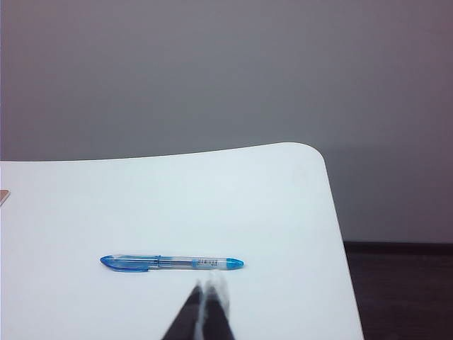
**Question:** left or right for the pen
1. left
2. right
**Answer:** 1

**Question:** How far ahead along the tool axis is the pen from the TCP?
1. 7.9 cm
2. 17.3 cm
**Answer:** 2

